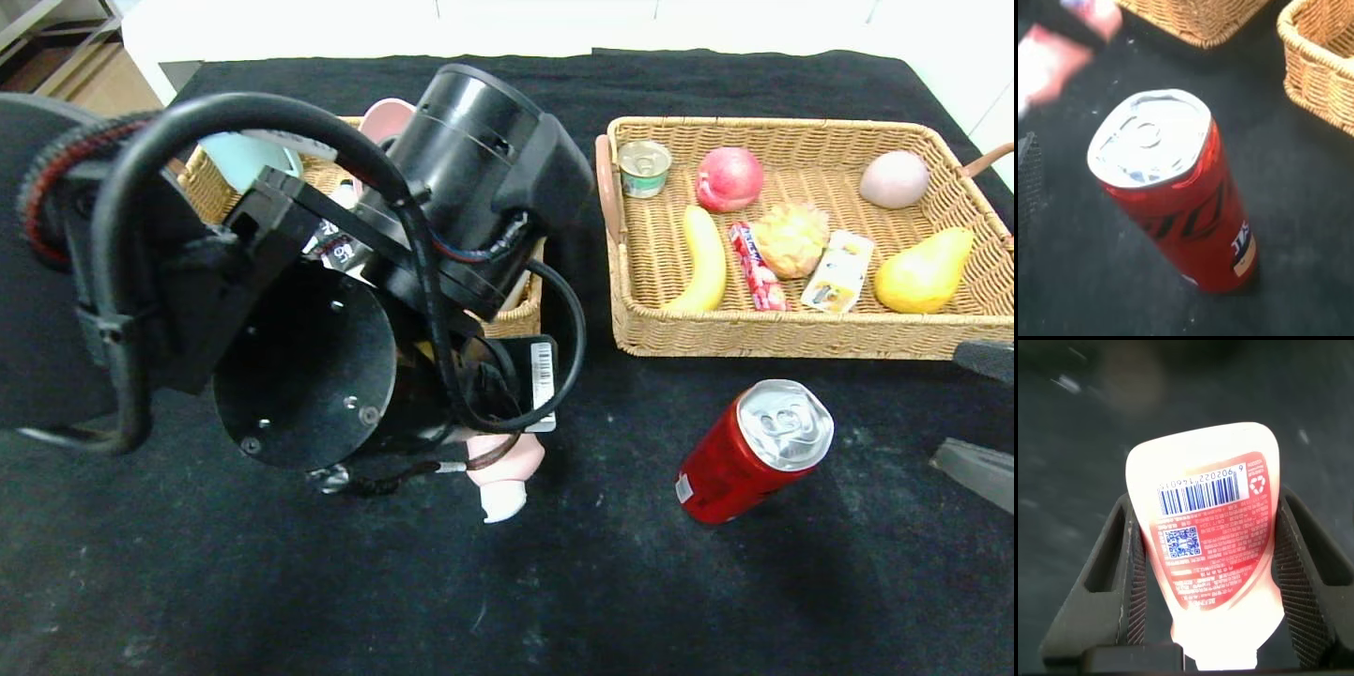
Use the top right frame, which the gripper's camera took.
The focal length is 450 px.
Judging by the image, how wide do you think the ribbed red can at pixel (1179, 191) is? Approximately 2.0 inches.
